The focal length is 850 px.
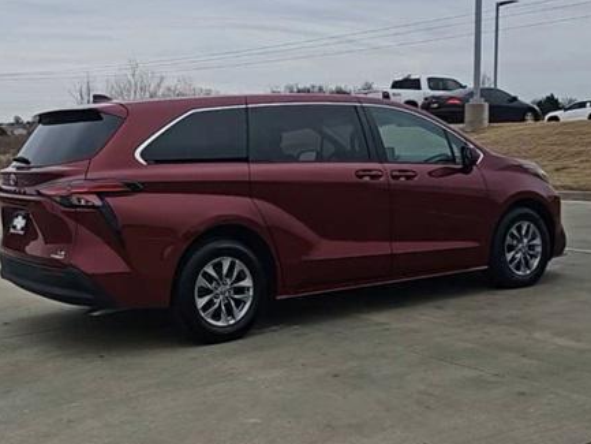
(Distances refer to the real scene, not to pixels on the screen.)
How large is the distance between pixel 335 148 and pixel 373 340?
1.66 meters

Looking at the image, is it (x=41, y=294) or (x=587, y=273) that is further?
(x=587, y=273)

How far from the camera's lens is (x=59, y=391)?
5022 mm

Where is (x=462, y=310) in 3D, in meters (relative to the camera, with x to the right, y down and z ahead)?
(1.34, 0.72, 6.89)

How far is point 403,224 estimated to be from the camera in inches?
277

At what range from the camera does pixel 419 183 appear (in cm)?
713

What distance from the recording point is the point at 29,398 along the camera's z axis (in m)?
4.90

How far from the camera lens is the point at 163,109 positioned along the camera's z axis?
6.11 metres

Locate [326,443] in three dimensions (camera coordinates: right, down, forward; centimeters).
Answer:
(15, 106, 408)

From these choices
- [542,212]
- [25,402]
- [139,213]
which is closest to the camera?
[25,402]

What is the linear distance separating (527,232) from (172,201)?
363 centimetres

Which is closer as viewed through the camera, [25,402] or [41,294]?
[25,402]

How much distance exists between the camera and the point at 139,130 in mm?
5939

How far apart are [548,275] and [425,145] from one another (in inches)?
82.1

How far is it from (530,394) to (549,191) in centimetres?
367

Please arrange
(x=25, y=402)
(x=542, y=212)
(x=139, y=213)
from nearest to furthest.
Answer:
1. (x=25, y=402)
2. (x=139, y=213)
3. (x=542, y=212)

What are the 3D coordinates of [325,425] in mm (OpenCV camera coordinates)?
(152, 1028, 4308)

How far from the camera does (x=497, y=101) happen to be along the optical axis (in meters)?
33.2

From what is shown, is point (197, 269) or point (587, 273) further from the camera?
point (587, 273)

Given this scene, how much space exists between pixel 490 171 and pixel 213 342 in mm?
3123

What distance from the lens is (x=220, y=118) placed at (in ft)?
20.7

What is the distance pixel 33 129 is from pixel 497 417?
4404mm

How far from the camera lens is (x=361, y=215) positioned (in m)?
6.78
